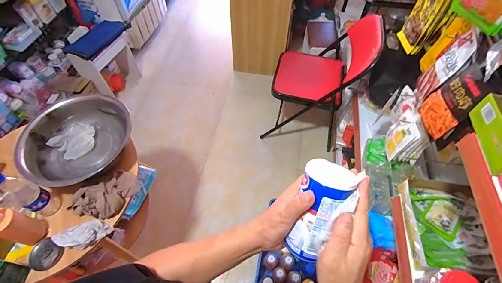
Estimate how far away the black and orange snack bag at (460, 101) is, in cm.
69.2
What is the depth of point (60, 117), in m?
0.803
